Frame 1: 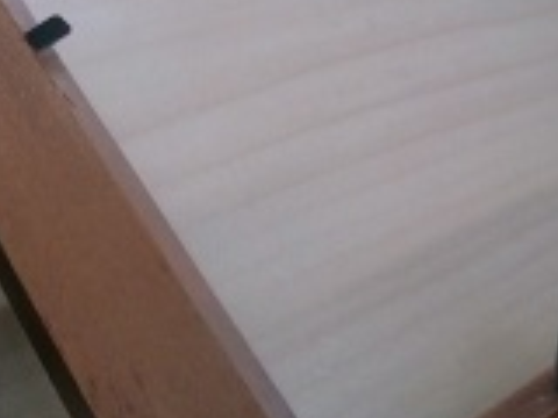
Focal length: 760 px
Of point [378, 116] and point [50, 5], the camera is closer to point [50, 5].
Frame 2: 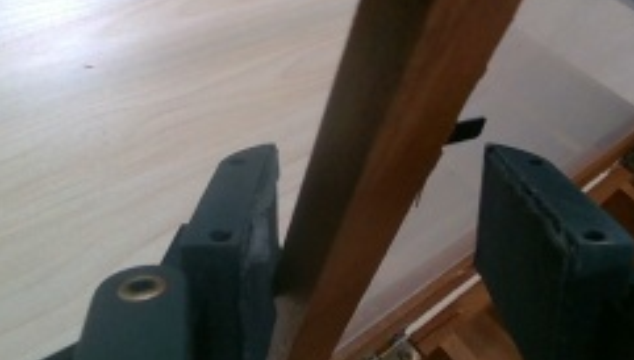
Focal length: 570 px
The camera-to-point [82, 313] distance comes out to 20.2 centimeters.
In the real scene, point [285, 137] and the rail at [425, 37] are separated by 23.0 centimeters, point to point.
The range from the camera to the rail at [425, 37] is 5.5 centimeters.
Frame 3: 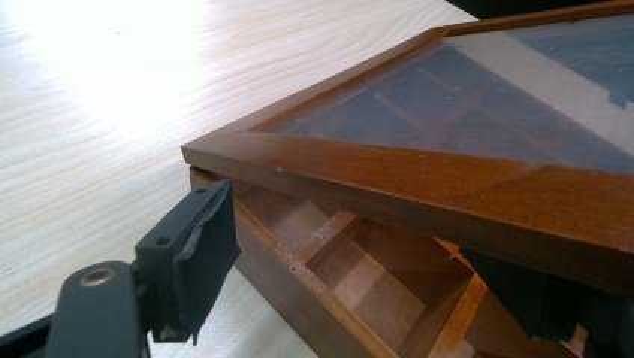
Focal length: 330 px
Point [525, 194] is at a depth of 6.3 centimeters.
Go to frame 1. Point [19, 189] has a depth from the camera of 8.3 centimeters.
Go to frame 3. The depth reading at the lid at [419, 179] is 7.6 centimeters.
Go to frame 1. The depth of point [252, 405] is 7.9 centimeters.
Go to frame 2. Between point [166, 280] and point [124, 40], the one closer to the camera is point [166, 280].
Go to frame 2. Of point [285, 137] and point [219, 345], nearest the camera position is point [219, 345].
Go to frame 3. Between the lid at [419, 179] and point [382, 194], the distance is 1.0 centimeters.
